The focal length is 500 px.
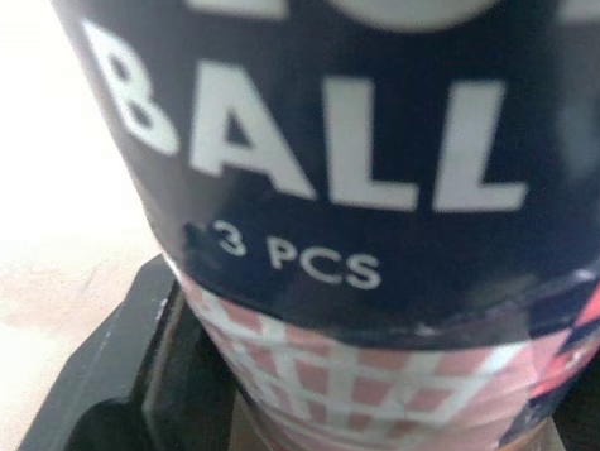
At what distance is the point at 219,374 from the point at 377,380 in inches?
1.04

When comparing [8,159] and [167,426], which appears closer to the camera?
[167,426]

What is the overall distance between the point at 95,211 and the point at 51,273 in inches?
0.74

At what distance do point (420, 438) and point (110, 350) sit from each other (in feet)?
0.126

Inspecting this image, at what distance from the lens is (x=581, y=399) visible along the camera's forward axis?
0.219 ft

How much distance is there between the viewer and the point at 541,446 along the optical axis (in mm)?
76

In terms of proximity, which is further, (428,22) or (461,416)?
(461,416)

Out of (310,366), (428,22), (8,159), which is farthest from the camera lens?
(8,159)

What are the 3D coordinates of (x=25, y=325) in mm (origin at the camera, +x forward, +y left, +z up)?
(102, 54, -20)

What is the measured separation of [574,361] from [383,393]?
0.071 feet

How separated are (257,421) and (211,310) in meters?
0.025

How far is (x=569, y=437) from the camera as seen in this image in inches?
2.72

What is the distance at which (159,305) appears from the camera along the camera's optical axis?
0.066m

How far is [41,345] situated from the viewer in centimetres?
9.8

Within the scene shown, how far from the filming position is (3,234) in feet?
0.390

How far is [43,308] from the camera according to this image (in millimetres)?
104

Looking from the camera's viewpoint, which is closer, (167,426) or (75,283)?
(167,426)

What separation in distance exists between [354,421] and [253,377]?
1.3 centimetres

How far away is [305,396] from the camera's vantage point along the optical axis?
58mm

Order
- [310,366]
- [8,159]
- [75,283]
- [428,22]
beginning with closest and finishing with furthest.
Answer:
[428,22] < [310,366] < [75,283] < [8,159]

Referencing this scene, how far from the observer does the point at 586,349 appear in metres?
0.054

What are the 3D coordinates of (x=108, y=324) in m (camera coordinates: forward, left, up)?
(0.064, 0.024, -0.012)

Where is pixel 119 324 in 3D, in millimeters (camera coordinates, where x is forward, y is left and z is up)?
(64, 22, -12)
